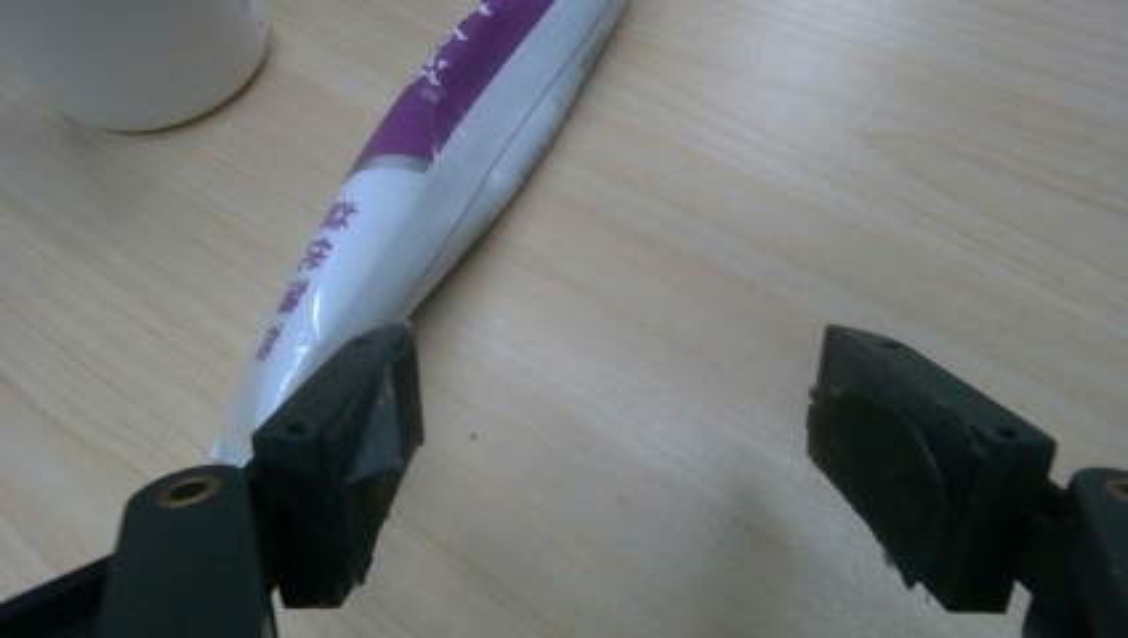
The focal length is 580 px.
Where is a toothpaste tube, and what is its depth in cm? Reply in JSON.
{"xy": [456, 144], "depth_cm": 14.1}
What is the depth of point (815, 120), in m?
0.174
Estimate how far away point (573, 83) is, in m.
0.167
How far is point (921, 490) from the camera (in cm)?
7.0
